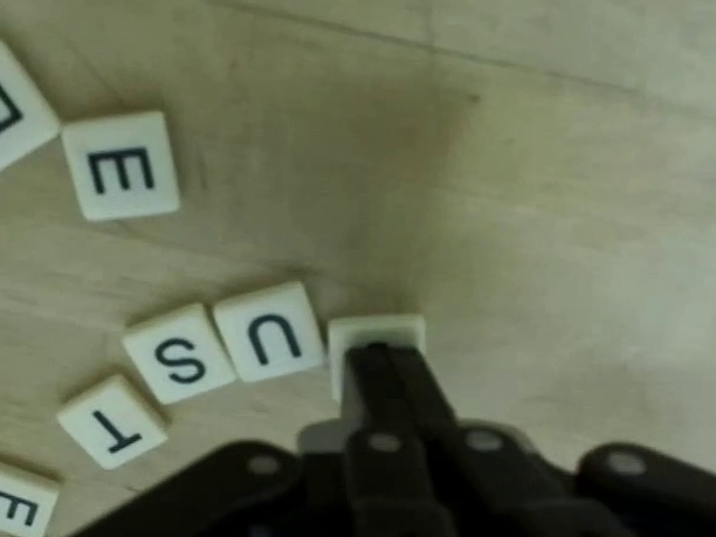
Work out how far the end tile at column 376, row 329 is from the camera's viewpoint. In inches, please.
6.8
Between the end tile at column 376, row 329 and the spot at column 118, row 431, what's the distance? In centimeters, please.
6.0
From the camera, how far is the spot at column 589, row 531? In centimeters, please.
10.2
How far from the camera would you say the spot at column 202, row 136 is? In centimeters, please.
15.4
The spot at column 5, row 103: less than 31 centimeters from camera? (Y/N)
Y
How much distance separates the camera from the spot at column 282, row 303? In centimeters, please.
16.8
